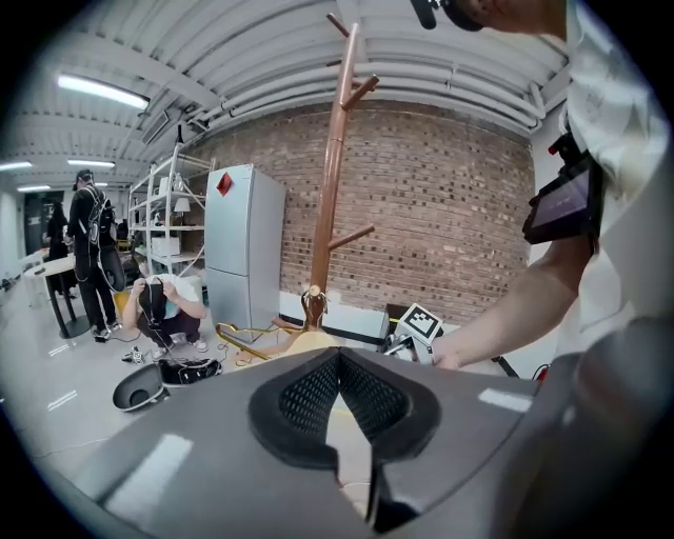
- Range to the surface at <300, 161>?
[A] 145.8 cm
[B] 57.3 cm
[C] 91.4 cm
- A
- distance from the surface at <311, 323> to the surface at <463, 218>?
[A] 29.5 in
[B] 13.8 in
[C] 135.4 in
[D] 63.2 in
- D
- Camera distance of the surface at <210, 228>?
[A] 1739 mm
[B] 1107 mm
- B
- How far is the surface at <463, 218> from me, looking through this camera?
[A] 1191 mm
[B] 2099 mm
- A
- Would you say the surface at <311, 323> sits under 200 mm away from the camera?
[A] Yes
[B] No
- B
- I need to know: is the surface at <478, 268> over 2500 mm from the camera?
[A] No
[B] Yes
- A
